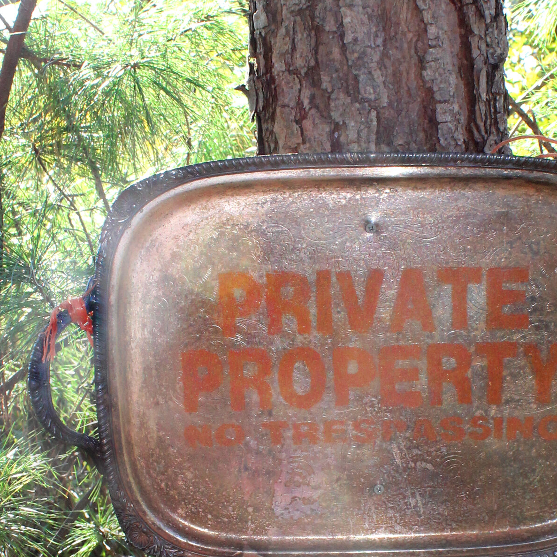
Where along the depth axis is the tray handle near (43, 378), counting from the camera? -> ~91.9 cm
how far away is the point at (381, 307) from the ornate metal tray near (374, 362) -> ~4.1 cm
What's the z-distance of the ornate metal tray near (374, 362) from the camera? -> ~89.4 cm
Distance of the point at (267, 360) from the lens? -> ~90.0 cm
What's the as-the-crow-flies distance from the tray handle near (43, 378) to the point at (267, 360)? -> ~17.2 cm
How much distance lies between the point at (200, 218) and the point at (226, 287), point to point? -> ~5.5 cm
